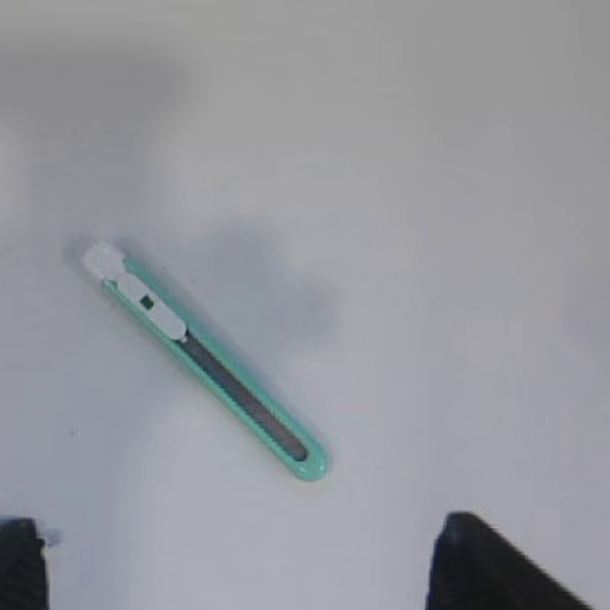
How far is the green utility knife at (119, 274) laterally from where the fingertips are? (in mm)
42 millimeters left to line up with the green utility knife at (119, 274).
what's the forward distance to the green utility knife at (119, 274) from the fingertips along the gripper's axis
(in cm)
That'd be 20.9 centimeters.
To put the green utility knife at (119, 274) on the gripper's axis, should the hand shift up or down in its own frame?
In the gripper frame, the vertical direction toward the green utility knife at (119, 274) is down.
